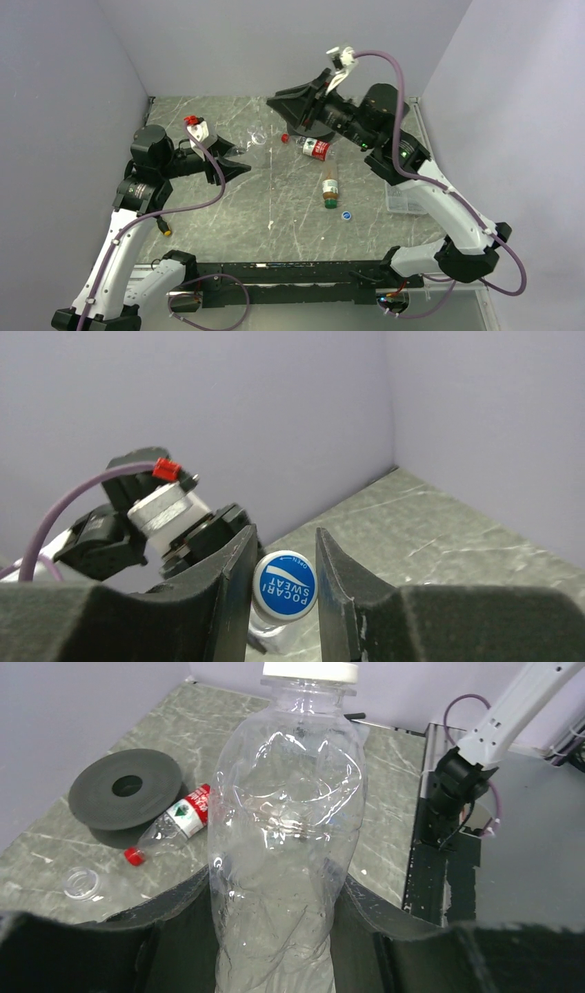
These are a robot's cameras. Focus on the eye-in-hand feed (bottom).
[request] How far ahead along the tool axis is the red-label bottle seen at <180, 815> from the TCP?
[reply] 10.5 inches forward.
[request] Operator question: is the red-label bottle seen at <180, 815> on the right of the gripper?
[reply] no
